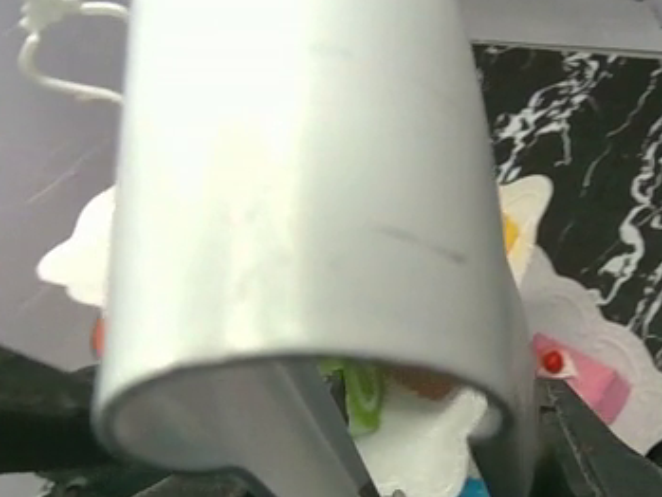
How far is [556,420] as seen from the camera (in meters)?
0.110

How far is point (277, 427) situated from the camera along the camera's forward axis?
10.6 centimetres

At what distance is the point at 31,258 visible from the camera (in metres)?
0.760

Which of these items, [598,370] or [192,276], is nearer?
[192,276]

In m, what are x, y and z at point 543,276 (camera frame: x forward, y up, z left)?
(0.564, -0.019, -0.150)

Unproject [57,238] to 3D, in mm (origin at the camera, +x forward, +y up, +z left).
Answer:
(772, 8, 234)

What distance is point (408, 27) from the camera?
3.71 inches

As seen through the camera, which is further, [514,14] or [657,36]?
[514,14]

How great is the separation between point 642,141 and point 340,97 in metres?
0.585

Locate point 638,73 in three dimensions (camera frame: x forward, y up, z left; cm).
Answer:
(66.0, 14.7, -25.5)

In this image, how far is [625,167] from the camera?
60.8 cm

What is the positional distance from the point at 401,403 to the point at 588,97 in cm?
37.0

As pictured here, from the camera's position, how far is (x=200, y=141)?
8.3cm

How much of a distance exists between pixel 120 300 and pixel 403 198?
0.028m

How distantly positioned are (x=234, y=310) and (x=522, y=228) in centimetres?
37.9

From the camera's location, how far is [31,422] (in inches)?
7.16

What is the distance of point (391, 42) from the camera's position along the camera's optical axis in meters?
0.091

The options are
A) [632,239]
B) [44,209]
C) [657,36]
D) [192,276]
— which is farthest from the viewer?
[44,209]

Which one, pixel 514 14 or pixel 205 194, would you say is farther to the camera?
pixel 514 14

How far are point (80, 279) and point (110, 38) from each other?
42.7cm

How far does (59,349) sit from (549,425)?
739mm

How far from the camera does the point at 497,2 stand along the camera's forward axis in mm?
772

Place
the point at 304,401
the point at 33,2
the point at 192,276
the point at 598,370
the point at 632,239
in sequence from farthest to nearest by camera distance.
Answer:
the point at 632,239 > the point at 598,370 > the point at 33,2 > the point at 304,401 > the point at 192,276
